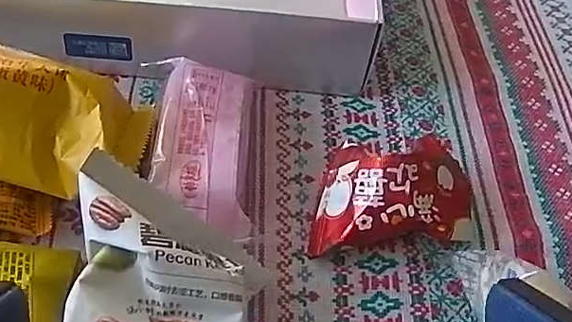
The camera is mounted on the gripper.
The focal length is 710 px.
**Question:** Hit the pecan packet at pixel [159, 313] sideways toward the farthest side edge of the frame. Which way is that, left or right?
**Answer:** right

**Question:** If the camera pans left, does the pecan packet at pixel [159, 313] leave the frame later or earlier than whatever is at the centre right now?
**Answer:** later

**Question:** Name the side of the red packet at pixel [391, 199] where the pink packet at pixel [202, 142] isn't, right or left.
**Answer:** right

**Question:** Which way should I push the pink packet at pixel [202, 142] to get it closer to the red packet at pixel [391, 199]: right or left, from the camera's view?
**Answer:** right

